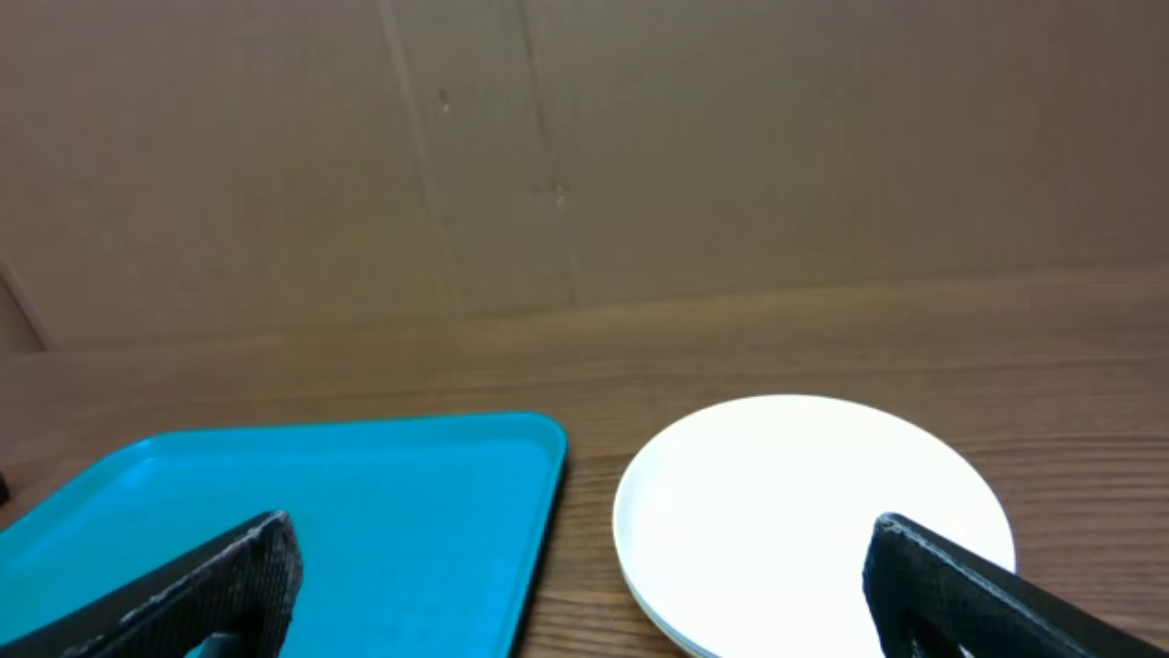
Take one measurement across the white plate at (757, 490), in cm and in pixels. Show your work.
Physical size ≈ 18.3 cm
Opposite edges: (614, 523), (1008, 528)
Apparent size = √((1008 - 614)² + (528 - 523)²) = 394 px
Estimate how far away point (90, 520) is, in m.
0.447
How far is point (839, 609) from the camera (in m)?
0.271
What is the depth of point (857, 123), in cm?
51.9
